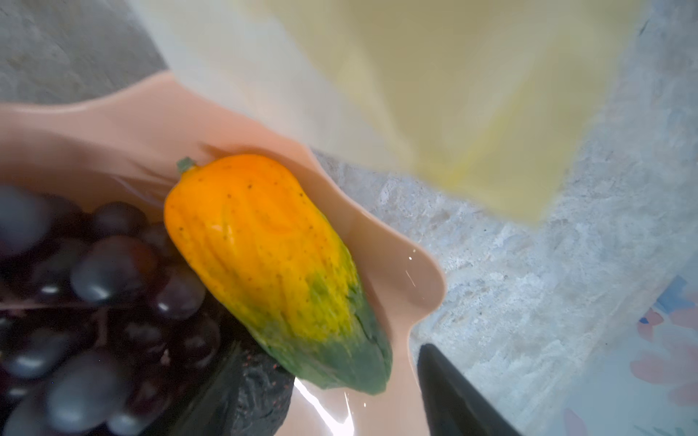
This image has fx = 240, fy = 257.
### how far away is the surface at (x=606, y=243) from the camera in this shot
Close to 253 mm.

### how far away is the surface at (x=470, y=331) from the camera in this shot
Close to 233 mm.

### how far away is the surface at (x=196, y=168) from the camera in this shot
Close to 76 mm.

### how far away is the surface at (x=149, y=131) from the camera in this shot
Close to 78 mm.

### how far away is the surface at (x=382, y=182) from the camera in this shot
Close to 160 mm.

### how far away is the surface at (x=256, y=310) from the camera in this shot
Close to 80 mm.

